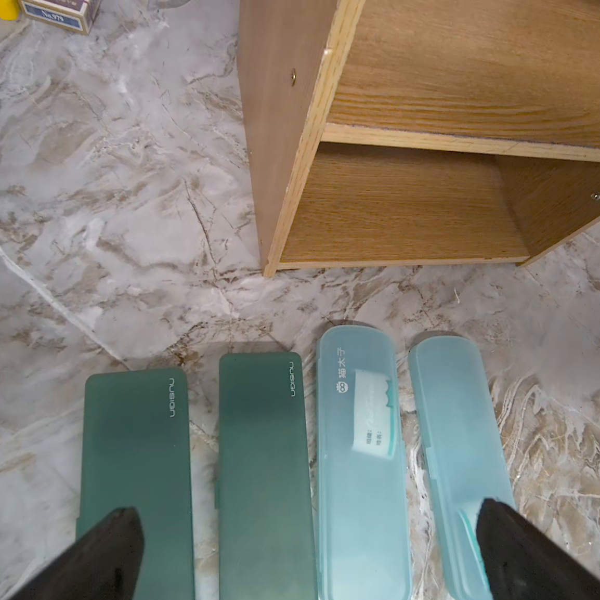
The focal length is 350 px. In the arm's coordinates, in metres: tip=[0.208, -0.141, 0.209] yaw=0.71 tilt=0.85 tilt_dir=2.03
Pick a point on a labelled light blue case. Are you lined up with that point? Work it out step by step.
Labelled light blue case: pixel (459, 432)
Where the gripper would land if it went straight down: (244, 484)
Error right in the image ≈ 0.191 m
Error up in the image ≈ 0.038 m
Image right, in the arm's axes = (cos(yaw), sin(yaw)) = (cos(0.71), sin(0.71)) = (0.758, 0.652)
Image up, in the arm's axes = (-sin(yaw), cos(yaw)) = (-0.652, 0.758)
Move = error right · image right + error up · image up = 0.191 · (0.758, 0.652) + 0.038 · (-0.652, 0.758) = (0.120, 0.153) m
Goal = tip + move = (0.208, -0.141) + (0.120, 0.153) = (0.328, 0.012) m
Distance to move = √(0.120² + 0.153²) = 0.194 m
Lined up (within 0.02 m)? 0.194 ≥ 0.02, so no
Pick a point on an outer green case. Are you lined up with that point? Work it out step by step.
Outer green case: pixel (137, 445)
Where the gripper would land if it went straight down: (244, 484)
Error right in the image ≈ -0.075 m
Error up in the image ≈ 0.025 m
Image right, in the arm's axes = (cos(yaw), sin(yaw)) = (cos(0.71), sin(0.71)) = (0.758, 0.652)
Image up, in the arm's axes = (-sin(yaw), cos(yaw)) = (-0.652, 0.758)
Move = error right · image right + error up · image up = -0.075 · (0.758, 0.652) + 0.025 · (-0.652, 0.758) = (-0.073, -0.030) m
Goal = tip + move = (0.208, -0.141) + (-0.073, -0.030) = (0.135, -0.171) m
Distance to move = √((-0.073)² + (-0.030)²) = 0.079 m
Lined up (within 0.02 m)? 0.079 ≥ 0.02, so no
